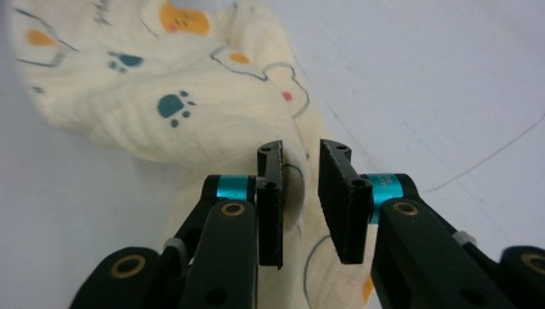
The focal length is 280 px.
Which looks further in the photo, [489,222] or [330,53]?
[330,53]

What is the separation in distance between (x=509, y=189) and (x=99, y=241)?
23.5 cm

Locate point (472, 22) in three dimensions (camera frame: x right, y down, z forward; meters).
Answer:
(0.166, -0.109, 0.230)

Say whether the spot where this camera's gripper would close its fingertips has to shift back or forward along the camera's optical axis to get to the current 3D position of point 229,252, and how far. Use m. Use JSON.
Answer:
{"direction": "back", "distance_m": 0.058}

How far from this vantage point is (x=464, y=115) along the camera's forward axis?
0.189 meters

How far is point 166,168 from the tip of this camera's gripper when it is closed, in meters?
0.088

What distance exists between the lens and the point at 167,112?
0.302ft

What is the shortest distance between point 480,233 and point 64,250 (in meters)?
0.223

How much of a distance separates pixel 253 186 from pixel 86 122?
0.062 meters

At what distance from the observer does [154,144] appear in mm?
94

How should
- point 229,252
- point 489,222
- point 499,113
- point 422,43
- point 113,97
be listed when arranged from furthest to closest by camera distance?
point 422,43
point 499,113
point 489,222
point 113,97
point 229,252

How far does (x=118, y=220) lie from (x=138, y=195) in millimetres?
16

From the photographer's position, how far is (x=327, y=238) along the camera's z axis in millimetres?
144

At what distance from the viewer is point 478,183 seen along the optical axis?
167mm

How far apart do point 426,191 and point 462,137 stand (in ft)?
0.163

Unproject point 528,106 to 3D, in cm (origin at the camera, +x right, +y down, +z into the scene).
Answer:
(18.0, -3.4, 19.4)

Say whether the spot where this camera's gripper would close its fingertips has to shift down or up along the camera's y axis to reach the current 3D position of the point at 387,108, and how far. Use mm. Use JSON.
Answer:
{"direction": "up", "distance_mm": 37}

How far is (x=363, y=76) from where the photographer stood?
0.200 m

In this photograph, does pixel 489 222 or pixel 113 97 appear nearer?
pixel 113 97

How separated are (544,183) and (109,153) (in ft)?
0.865

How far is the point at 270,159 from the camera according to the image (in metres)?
0.085

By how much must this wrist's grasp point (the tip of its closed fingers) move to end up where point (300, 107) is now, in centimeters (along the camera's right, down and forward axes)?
(0.9, -3.7, 7.0)

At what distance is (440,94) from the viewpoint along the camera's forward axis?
0.642 ft

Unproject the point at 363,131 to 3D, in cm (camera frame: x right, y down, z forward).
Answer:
(5.9, -1.4, 18.0)

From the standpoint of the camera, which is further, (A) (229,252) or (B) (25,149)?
(B) (25,149)

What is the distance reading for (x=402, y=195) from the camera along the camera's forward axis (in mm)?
77

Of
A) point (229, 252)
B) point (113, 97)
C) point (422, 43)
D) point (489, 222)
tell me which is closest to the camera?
point (229, 252)
